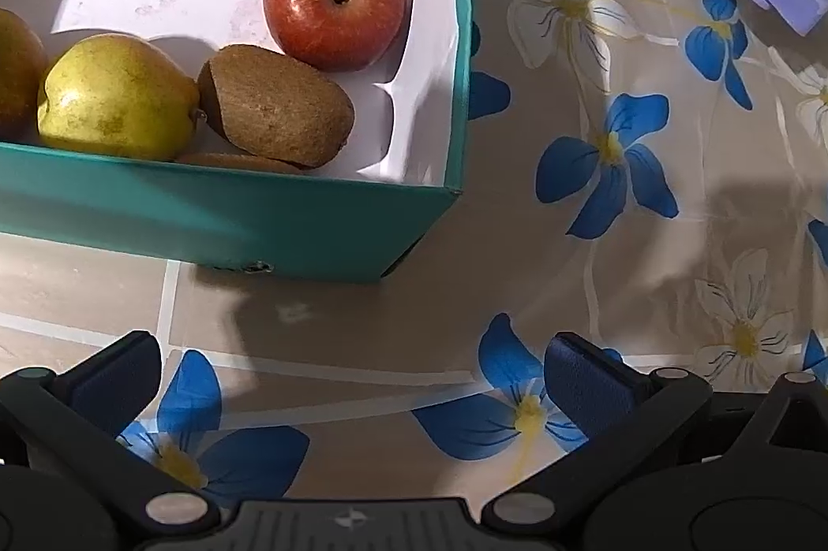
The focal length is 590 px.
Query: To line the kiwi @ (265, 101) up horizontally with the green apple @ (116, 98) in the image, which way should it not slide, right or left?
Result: right
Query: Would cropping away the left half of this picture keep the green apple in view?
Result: no
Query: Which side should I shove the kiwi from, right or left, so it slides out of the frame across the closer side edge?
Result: right
